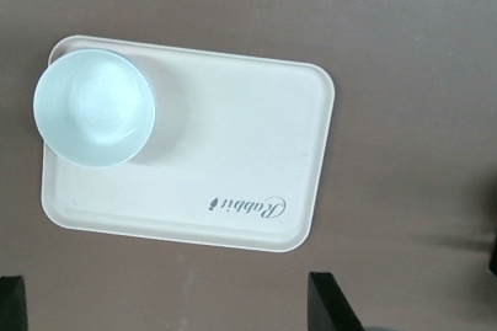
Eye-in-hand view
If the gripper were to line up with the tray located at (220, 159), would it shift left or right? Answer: Right.
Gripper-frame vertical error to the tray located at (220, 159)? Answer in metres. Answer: Down by 0.033 m.
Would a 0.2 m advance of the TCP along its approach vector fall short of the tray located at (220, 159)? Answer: Yes.
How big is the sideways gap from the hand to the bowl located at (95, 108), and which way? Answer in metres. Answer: Left by 0.101 m.
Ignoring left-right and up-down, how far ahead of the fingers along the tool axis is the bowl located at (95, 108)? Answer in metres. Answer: 0.346 m.
